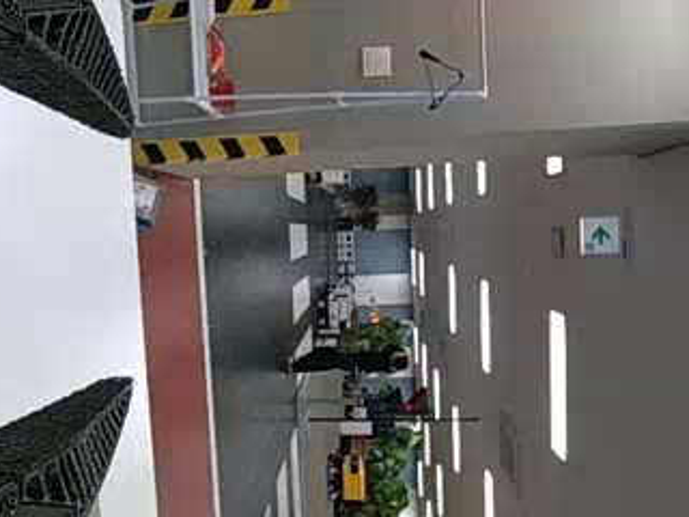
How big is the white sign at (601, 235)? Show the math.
True size ≈ 24.3 cm
Endpoints: (580, 235), (621, 235)
Apparent size = 621 - 580 = 41 px
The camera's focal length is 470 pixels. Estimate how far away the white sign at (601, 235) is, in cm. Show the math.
Distance from the camera = focal length * true size / apparent size = 470 * 24.3 / 41 = 278.6 cm
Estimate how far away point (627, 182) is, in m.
2.848
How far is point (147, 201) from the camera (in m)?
2.070
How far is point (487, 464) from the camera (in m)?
6.572
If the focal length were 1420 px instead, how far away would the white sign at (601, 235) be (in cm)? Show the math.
Distance from the camera = focal length * true size / apparent size = 1420 * 24.3 / 41 = 841.6 cm
